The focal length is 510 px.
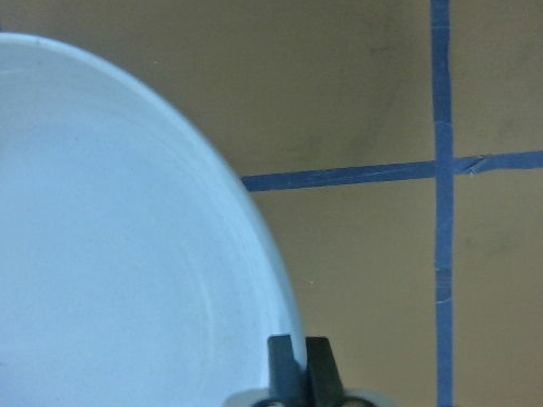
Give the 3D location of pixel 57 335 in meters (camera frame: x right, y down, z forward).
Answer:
(-0.087, 0.054, 0.208)

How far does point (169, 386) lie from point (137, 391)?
0.014 metres

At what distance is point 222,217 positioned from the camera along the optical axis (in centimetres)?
20.2

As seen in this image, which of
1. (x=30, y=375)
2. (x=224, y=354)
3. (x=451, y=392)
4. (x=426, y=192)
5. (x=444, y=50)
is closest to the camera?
(x=224, y=354)

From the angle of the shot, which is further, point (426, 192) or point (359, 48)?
point (426, 192)

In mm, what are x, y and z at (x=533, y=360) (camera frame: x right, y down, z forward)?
(163, 98, 322)

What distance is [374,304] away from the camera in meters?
0.316

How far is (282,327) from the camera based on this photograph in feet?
0.532

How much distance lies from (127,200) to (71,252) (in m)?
0.031

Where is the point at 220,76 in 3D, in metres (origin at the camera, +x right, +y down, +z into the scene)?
(-0.028, -0.070, 0.279)

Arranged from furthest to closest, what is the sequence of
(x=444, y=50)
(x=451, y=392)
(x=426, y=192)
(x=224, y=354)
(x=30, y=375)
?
(x=451, y=392), (x=426, y=192), (x=444, y=50), (x=30, y=375), (x=224, y=354)

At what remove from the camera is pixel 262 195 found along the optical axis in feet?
0.981

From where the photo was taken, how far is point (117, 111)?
0.198m

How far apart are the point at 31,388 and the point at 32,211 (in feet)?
0.250

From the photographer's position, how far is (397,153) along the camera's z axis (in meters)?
0.288

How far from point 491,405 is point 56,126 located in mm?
309

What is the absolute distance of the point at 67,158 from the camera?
19.2cm

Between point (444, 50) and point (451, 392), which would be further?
point (451, 392)

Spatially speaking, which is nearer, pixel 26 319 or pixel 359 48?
pixel 26 319

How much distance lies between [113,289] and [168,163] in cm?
5.4

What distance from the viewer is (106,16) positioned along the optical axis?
272 millimetres

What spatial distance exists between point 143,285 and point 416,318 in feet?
0.617

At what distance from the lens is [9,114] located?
0.190 metres
